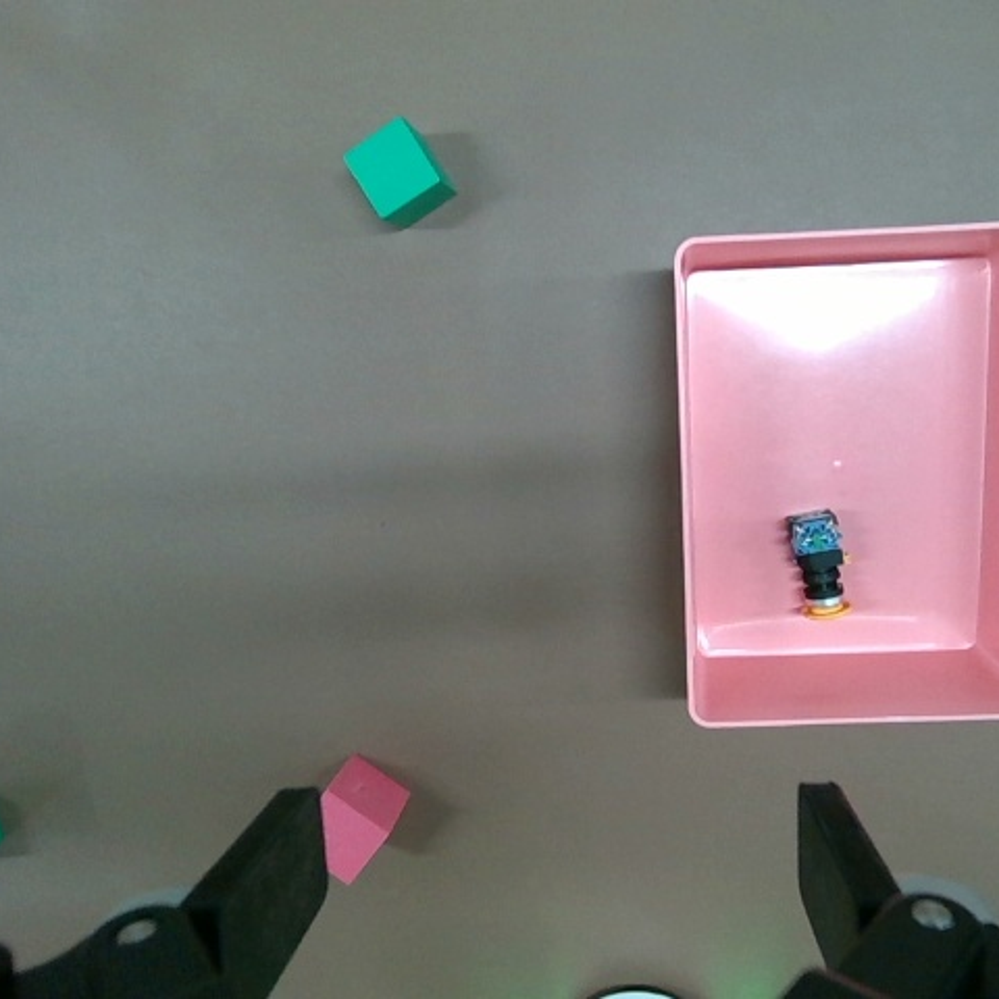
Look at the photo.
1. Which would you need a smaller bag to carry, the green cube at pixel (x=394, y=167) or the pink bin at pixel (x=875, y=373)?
The green cube.
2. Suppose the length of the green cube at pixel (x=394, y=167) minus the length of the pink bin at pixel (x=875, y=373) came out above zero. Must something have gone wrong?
Yes.
